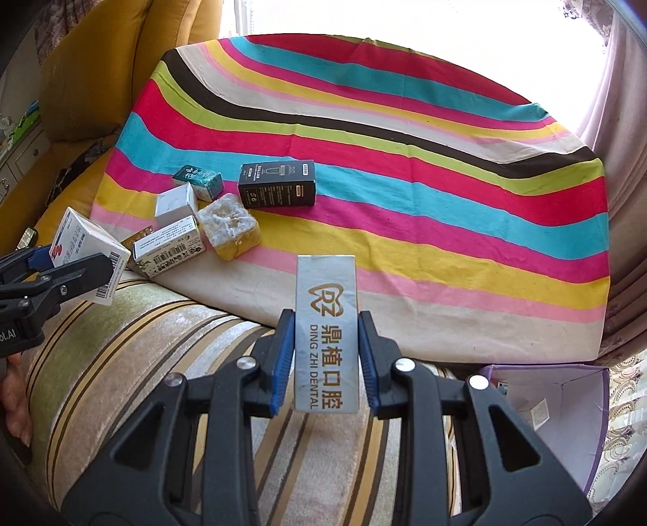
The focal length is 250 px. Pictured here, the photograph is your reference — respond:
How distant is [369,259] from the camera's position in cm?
24.6

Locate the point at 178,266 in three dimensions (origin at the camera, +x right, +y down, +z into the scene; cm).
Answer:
(-15.6, 1.5, 22.7)

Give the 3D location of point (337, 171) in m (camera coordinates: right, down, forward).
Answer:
(0.014, -0.108, 0.322)

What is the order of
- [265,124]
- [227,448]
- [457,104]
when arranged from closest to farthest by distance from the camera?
[227,448], [265,124], [457,104]

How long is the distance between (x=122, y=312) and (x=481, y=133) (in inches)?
26.32

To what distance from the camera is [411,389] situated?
64 millimetres

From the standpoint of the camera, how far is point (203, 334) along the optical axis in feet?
0.488

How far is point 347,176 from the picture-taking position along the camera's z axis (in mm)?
317

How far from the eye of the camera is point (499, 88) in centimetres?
41.7

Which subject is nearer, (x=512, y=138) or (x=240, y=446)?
(x=240, y=446)

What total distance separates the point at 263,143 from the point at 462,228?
31.3 centimetres

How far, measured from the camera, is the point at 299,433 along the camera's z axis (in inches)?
3.91

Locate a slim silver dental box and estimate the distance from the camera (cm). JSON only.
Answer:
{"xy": [326, 332], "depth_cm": 10.8}

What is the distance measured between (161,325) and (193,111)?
0.411 m

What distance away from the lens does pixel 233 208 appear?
0.238m

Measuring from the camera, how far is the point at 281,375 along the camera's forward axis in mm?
78

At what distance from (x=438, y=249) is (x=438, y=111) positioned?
1.353 feet

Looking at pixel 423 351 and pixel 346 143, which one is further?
pixel 346 143

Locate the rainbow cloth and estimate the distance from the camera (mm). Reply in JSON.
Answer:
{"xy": [404, 162], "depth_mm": 351}
